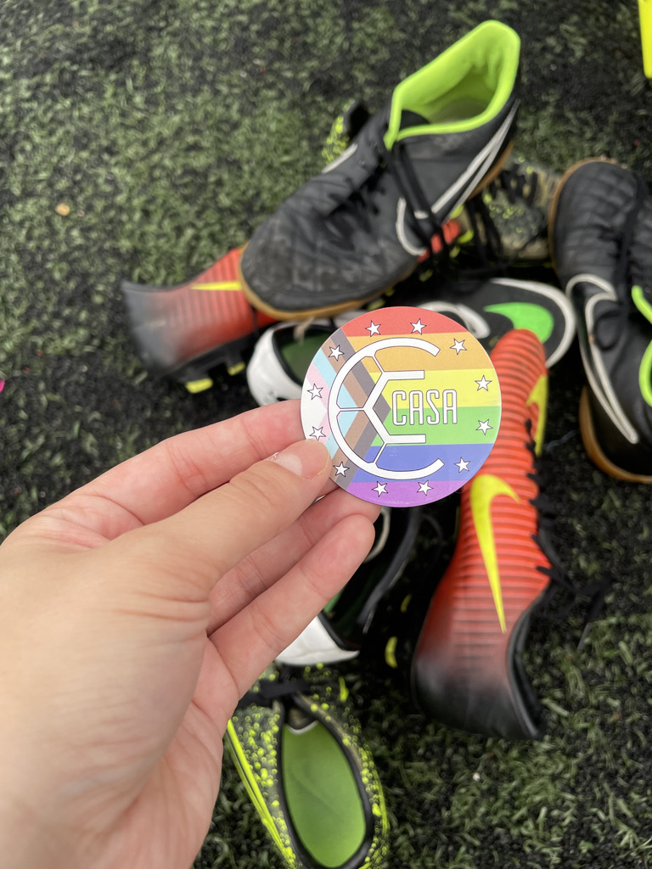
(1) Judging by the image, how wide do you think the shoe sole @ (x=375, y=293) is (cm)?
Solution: The width across the shoe sole @ (x=375, y=293) works out to 9.4 centimeters.
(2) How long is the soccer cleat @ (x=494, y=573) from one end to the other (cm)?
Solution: The maximum extent of the soccer cleat @ (x=494, y=573) is roughly 25.7 centimeters.
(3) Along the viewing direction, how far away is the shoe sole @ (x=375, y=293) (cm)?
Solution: The shoe sole @ (x=375, y=293) has a depth from the camera of 48.2 centimeters.
